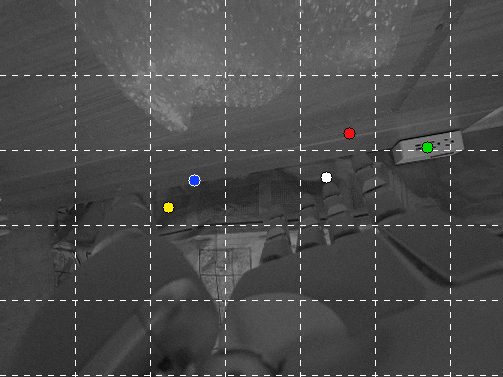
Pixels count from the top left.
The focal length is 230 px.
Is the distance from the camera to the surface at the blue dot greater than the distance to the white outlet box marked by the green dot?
yes

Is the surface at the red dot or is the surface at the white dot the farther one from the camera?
Between the surface at the red dot and the surface at the white dot, the greater distance from the camera belongs to the surface at the white dot.

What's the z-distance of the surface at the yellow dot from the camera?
The surface at the yellow dot sits 828mm from the camera.

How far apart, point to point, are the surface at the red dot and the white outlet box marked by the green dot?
The distance from the surface at the red dot to the white outlet box marked by the green dot is 222mm.

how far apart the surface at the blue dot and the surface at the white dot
The surface at the blue dot and the surface at the white dot are 416mm apart.

